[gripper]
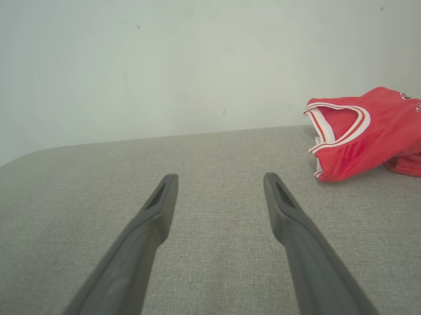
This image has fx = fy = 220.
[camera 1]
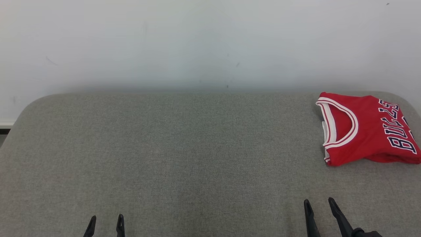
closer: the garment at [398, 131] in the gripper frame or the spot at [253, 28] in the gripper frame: The garment at [398, 131] in the gripper frame
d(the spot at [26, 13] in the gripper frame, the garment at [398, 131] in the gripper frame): 90.0cm
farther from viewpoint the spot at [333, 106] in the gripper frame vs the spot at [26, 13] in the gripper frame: The spot at [26, 13] in the gripper frame
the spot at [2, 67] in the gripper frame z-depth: 70.9cm
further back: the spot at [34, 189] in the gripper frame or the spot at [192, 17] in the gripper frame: The spot at [192, 17] in the gripper frame
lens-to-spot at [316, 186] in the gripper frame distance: 25.0cm
